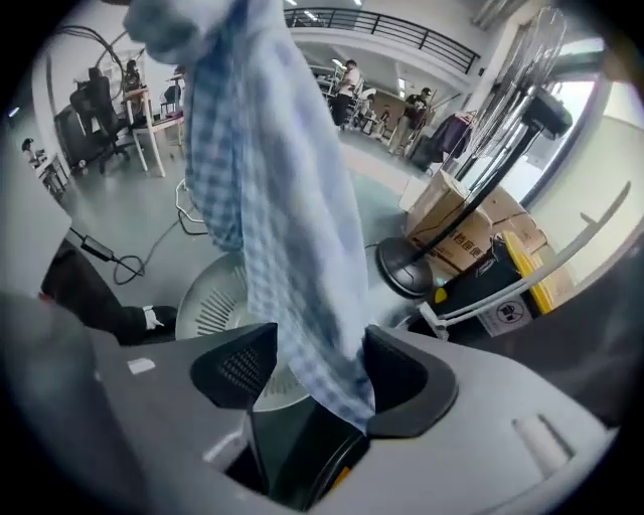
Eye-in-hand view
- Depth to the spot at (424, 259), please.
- Around 0.89 m.
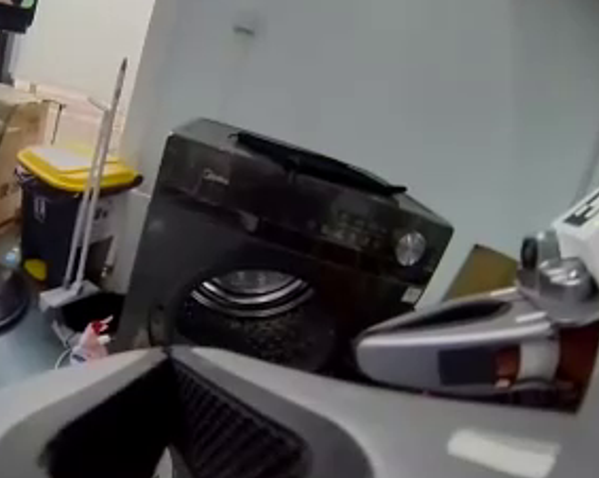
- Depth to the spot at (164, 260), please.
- Around 0.59 m.
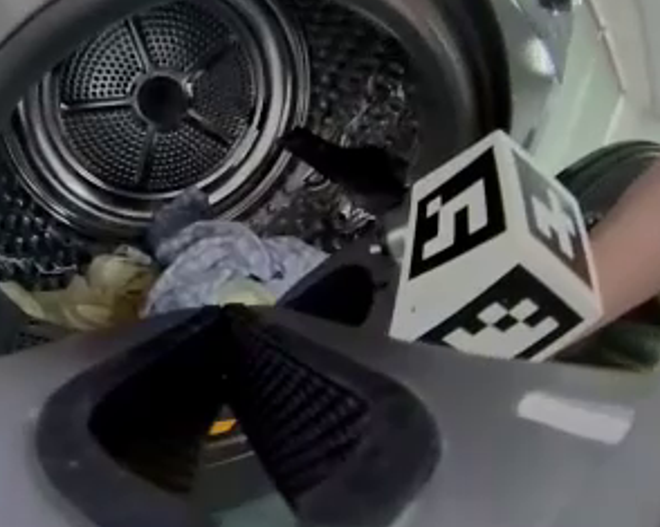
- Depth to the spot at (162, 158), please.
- Around 0.56 m.
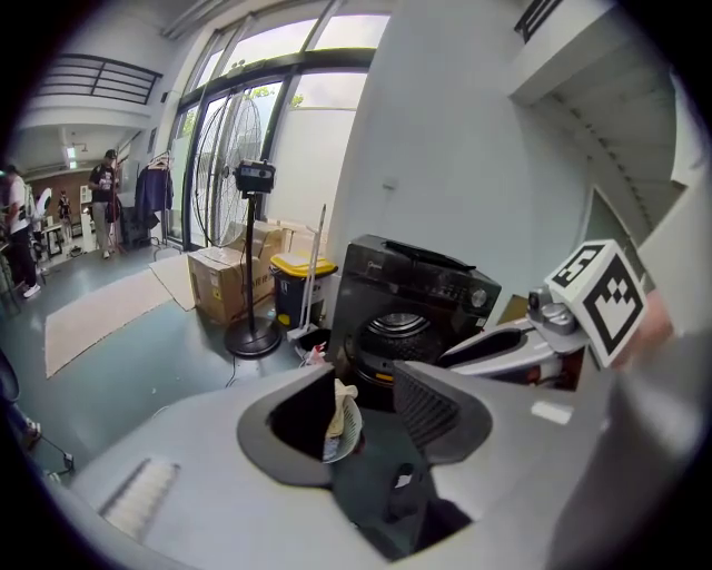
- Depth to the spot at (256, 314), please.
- Around 1.29 m.
